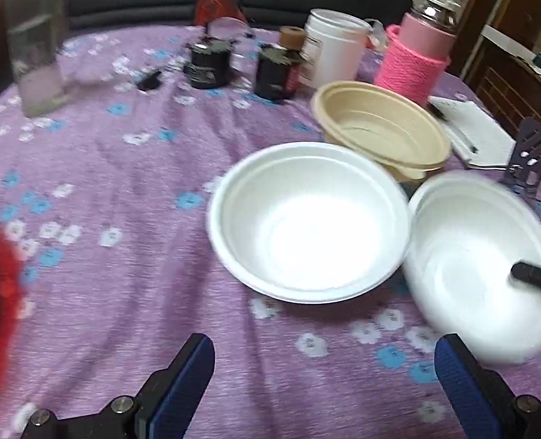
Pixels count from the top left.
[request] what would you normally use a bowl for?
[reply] it's normally used for holding or serving food.
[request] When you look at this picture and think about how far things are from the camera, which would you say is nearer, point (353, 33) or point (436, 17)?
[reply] Point (436, 17).
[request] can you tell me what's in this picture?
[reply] a table with a purple floral cloth holds a few bowls, with jars and other small items towards the back and gripper fingers at the bottom.
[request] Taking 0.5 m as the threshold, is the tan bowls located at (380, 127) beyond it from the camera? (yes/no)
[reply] No.
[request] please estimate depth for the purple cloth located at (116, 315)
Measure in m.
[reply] 0.190 m.
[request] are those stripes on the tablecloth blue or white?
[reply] it has flowers, not stripes
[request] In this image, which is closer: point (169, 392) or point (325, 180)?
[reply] Point (169, 392).
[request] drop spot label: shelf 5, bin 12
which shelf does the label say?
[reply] shelf 5
